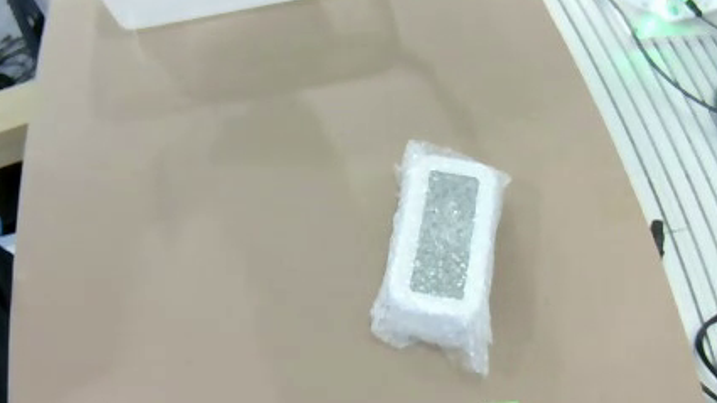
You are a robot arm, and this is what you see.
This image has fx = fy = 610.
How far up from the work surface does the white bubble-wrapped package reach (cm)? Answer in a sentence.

Its top is 5.7 cm up.

